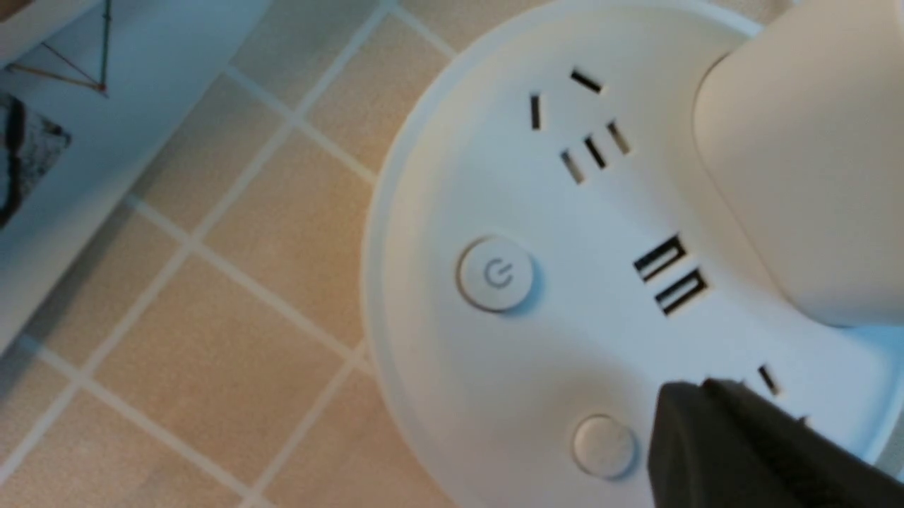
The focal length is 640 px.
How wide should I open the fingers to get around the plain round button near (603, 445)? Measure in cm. 1.5 cm
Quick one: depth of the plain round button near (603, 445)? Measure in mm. 131 mm
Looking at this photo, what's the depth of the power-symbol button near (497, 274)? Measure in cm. 12.9 cm
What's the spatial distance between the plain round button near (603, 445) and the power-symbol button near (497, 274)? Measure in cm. 4.1 cm
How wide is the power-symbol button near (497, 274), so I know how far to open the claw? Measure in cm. 1.5 cm
